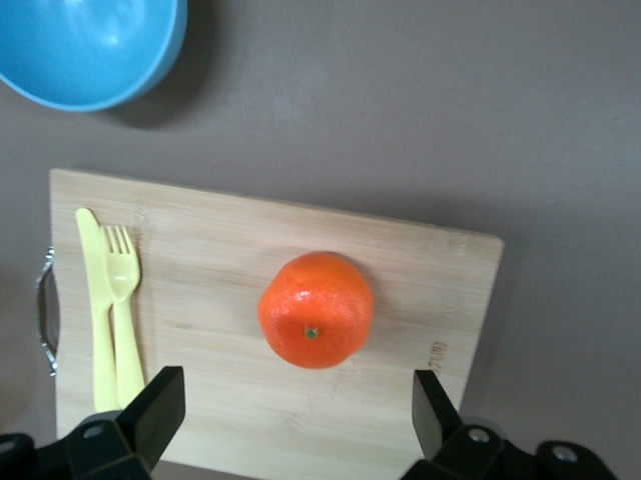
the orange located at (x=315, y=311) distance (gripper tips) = 7 centimeters
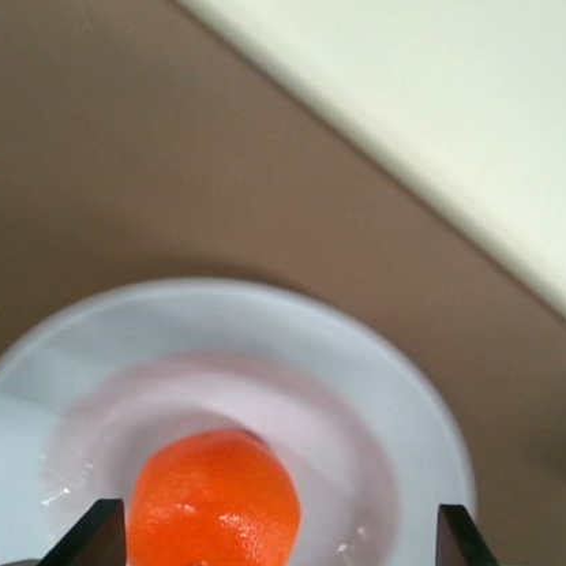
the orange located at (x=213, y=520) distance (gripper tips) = 4 centimeters
